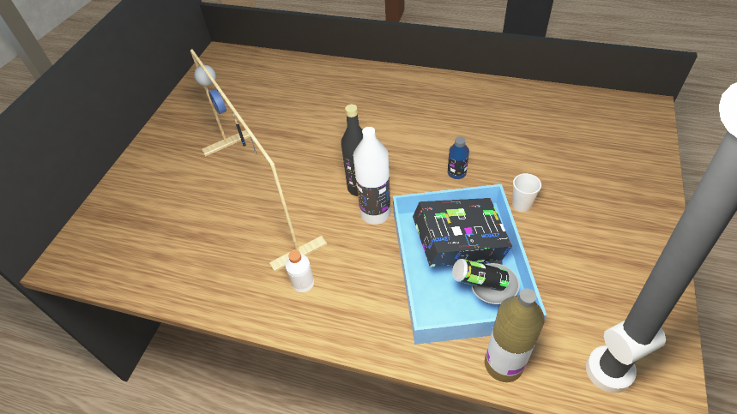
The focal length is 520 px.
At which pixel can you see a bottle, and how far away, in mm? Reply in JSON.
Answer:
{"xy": [514, 336], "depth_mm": 985}

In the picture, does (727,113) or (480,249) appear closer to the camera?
(727,113)

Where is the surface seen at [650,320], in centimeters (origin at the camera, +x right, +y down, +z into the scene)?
(50.3, 20.1, 92.5)

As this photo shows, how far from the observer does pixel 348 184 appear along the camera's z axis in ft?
4.955

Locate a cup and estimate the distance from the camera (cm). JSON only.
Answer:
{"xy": [526, 186], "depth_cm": 145.1}

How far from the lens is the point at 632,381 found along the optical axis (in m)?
1.110

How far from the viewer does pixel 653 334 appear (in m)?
0.960

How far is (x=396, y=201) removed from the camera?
1432 mm

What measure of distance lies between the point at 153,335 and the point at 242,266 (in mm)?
906

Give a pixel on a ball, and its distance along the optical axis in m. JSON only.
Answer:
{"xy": [203, 76], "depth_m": 1.397}

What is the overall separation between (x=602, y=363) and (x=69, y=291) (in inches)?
52.28

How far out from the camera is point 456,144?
4.804 feet

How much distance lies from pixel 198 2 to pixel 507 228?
1426 millimetres

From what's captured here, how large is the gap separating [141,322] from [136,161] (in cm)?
66.4

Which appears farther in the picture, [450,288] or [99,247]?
[99,247]

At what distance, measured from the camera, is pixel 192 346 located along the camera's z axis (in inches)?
79.67

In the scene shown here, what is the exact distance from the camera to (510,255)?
4.473 feet

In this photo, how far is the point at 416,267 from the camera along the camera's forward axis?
1.360 meters

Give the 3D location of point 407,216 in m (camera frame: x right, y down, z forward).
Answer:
(0.109, 0.027, 1.467)
